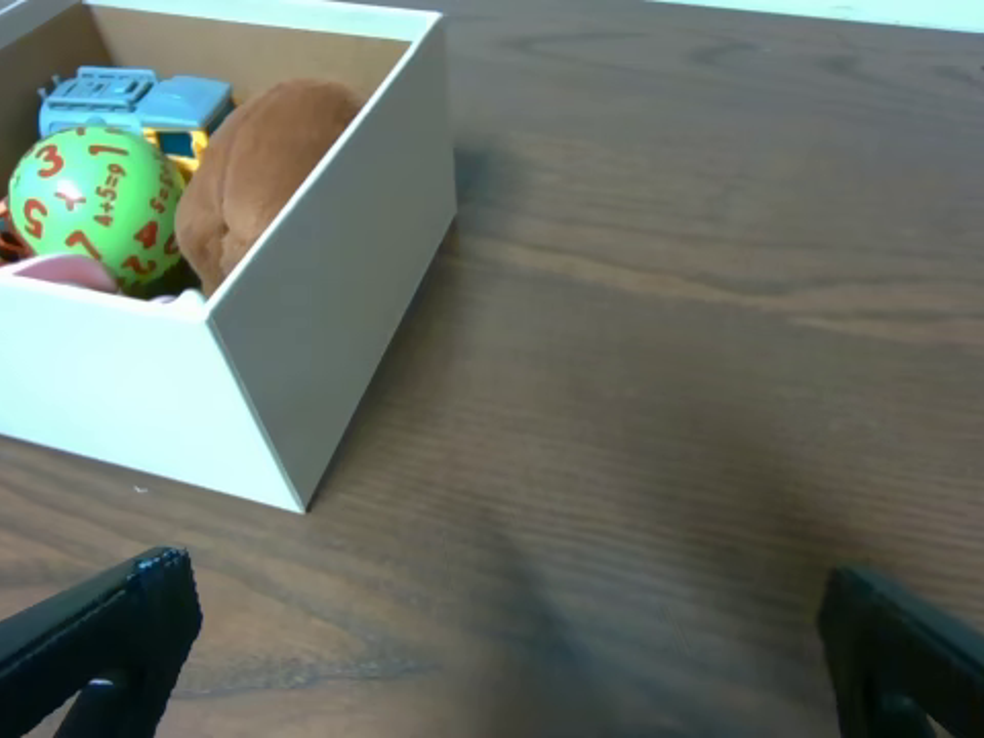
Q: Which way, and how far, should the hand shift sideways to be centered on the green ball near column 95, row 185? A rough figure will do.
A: Left by 159mm.
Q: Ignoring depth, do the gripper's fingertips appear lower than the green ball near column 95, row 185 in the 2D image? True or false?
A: True.
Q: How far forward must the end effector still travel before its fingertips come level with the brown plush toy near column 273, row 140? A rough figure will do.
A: 186mm.
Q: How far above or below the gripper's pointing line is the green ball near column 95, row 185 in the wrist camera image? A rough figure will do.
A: Up by 29mm.
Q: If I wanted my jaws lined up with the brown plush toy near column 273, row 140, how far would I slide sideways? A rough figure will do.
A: Left by 86mm.
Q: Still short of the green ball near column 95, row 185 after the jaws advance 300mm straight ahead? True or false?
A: False.
